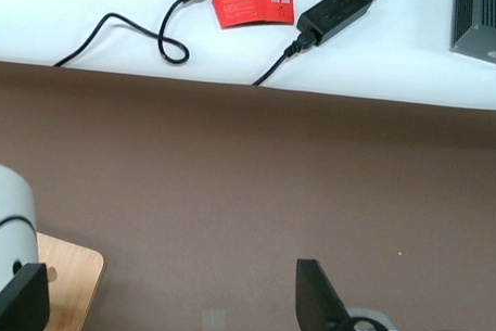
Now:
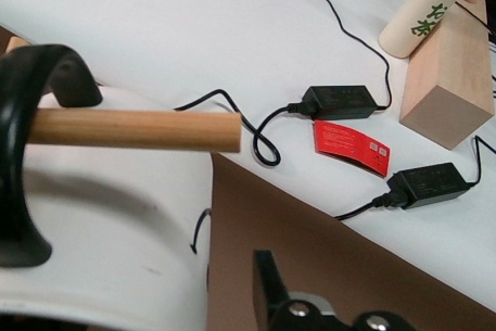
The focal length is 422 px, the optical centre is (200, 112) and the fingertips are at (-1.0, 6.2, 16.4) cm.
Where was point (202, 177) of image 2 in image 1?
out of view
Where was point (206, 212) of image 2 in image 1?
[3, 221]
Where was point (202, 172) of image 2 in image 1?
out of view
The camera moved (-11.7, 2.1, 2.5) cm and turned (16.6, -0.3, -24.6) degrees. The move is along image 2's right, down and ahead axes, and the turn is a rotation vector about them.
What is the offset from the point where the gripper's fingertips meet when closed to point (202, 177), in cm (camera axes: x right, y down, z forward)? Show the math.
Match in image 1: out of view, so can't triangulate
Depth: about 16.1 cm
Right of the camera = (x - centre x) * depth / focal length = (202 - 200) * 16.1 / 422 = 0.1 cm
Down from the camera = (y - centre y) * depth / focal length = (177 - 112) * 16.1 / 422 = 2.5 cm
Offset = (right, down, depth) - fingertips = (0.1, 2.5, 16.1) - (-1.0, 6.2, 16.4) = (1.1, -3.7, -0.3) cm
Between the fingers? no
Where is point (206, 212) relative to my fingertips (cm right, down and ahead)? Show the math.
Match in image 1: (3, 221)
Lens distortion: small
Without the rotation = (3, 221) rotated by (-16.6, 0.3, 24.6) degrees = (-70, 255)
Disparity in x = -70 - 206 = -276 px
Pixels from centre = -70 - 200 = -270 px
Depth = (focal length * move right - pixels from centre * move ahead) / disparity = (422 * (-11.7) - (-270) * 2.5) / (-276) = (-4937.4 - (-675)) / (-276) = -4262.4 / (-276) = 15.4 cm
Right of the camera = (x - centre x) * depth / focal length = (206 - 200) * 15.4 / 422 = 0.2 cm
Down from the camera = (y - centre y) * depth / focal length = (212 - 112) * 15.4 / 422 = 3.6 cm
Offset = (right, down, depth) - fingertips = (0.2, 3.6, 15.4) - (-1.0, 6.2, 16.4) = (1.2, -2.6, -1.0) cm
Between the fingers? no
